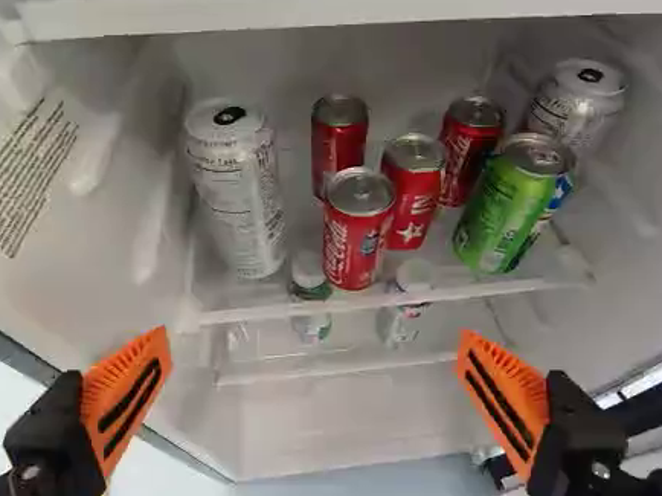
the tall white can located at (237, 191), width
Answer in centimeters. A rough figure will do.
6 cm

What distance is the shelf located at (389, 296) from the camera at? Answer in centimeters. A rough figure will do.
34 cm

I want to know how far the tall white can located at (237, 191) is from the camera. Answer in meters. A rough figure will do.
0.27 m

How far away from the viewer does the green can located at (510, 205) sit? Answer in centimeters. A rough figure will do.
28 cm

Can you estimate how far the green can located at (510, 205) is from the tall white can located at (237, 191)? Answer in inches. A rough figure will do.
8 in

